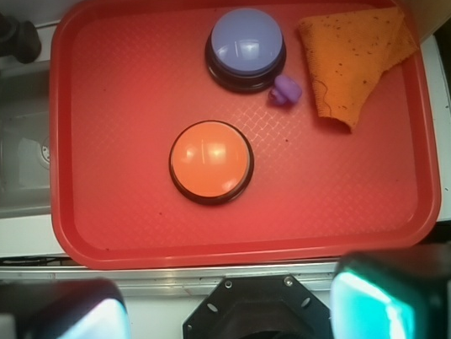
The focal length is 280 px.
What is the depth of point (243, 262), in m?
0.289
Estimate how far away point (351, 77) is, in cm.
28.6
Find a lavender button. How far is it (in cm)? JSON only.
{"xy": [246, 42], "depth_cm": 27.5}
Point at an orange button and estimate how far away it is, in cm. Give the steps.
Pixel: (212, 161)
Edge pixels: (169, 162), (252, 162)
Size in pixels = 252 - 169 = 83 px
Real size: about 8.2 cm
Depth = focal length * real size / size in pixels = 280 * 8.2 / 83 = 27.7 cm
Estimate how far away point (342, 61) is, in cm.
28.6
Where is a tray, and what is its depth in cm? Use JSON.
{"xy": [87, 210], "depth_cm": 29.5}
